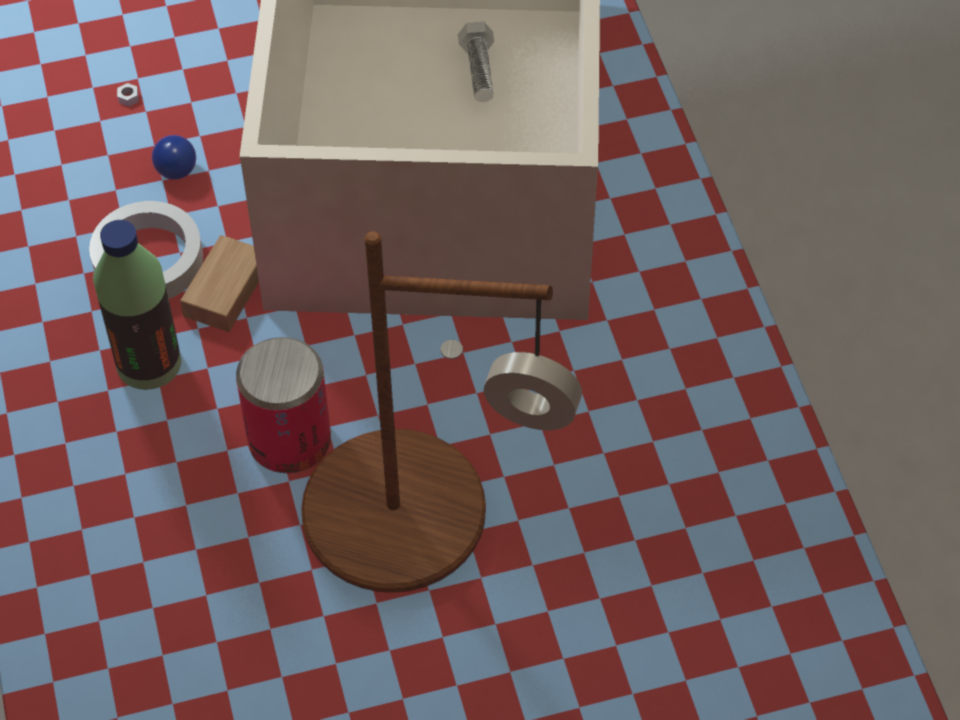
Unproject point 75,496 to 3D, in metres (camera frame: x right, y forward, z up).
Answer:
(-0.352, 1.814, -0.119)

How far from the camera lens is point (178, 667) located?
1.721 m

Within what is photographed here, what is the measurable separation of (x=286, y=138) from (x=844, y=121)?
1.310 m

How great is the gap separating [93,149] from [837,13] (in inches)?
58.64

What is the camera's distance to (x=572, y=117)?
205.4 cm

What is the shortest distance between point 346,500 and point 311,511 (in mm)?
32

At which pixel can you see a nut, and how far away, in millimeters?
(130, 98), 2062 millimeters

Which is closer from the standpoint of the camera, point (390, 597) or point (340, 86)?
point (390, 597)

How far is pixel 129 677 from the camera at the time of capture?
1716 mm

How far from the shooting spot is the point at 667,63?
122.35 inches

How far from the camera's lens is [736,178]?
117.38 inches

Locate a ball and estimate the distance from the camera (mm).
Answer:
(174, 157), 1983 mm

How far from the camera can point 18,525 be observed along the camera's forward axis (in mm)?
1798

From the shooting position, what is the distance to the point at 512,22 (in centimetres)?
212.7

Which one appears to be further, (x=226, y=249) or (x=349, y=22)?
(x=349, y=22)

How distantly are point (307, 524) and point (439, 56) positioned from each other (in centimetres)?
56.0

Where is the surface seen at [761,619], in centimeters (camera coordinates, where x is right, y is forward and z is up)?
(23.5, 174.3, -21.7)

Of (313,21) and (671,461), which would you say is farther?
(313,21)

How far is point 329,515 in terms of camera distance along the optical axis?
70.31 inches
